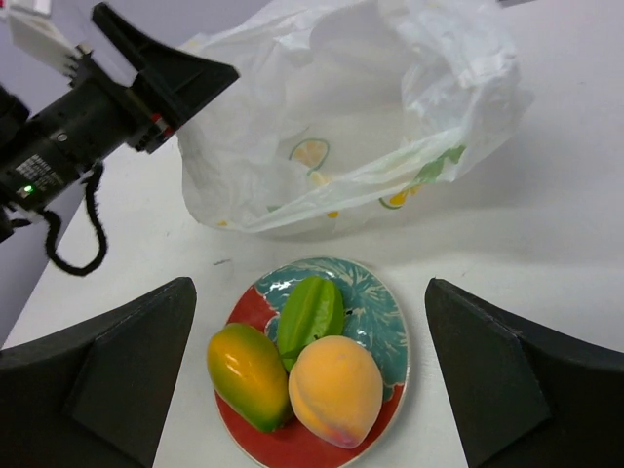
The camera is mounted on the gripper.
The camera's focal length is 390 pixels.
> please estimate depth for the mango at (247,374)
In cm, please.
34.1 centimeters.
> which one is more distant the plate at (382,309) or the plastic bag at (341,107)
The plastic bag.
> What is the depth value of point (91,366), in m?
0.080 meters.
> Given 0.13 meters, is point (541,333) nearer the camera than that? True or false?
True.
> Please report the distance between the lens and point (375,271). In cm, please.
41.0 centimeters.
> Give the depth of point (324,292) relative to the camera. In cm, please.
37.6 centimeters.
